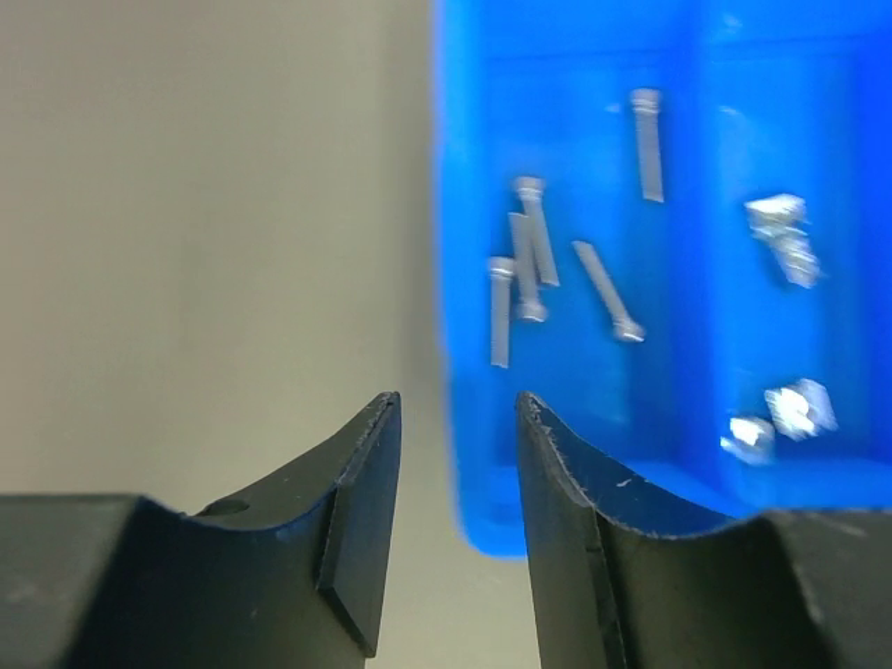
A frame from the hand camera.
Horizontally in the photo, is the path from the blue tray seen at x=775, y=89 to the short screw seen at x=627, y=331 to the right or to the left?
Left.
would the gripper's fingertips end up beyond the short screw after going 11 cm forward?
Yes.
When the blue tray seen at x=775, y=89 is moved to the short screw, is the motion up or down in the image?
Down.
